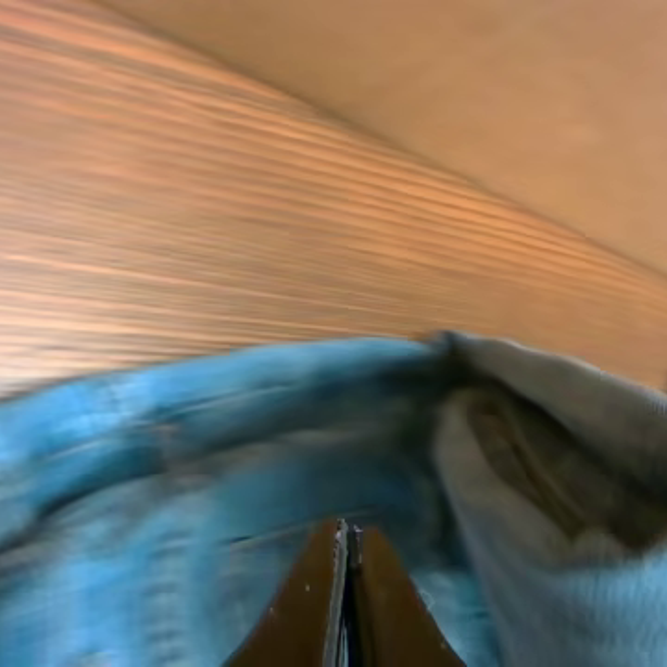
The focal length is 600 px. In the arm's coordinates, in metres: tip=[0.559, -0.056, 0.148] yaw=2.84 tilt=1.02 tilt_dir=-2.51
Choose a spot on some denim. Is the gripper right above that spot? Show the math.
Denim: at (62, 527)
Where the gripper would land: (37, 528)
Error right in the image ~ 0.007 m
Error up in the image ~ 0.000 m
Image right, in the arm's axes = (cos(yaw), sin(yaw)) = (cos(2.84), sin(2.84)) = (-0.955, 0.297)
Image up, in the arm's axes = (-sin(yaw), cos(yaw)) = (-0.297, -0.955)
Move = error right * image right + error up * image up = 0.007 * (-0.955, 0.297) + 0.000 * (-0.297, -0.955) = (-0.007, 0.002) m
Goal = tip + move = (0.559, -0.056) + (-0.007, 0.002) = (0.552, -0.054) m
Length of the move = sqrt((-0.007)**2 + 0.002**2) = 0.007 m
Lined up (within 0.02 m)? 0.007 < 0.02, so yes
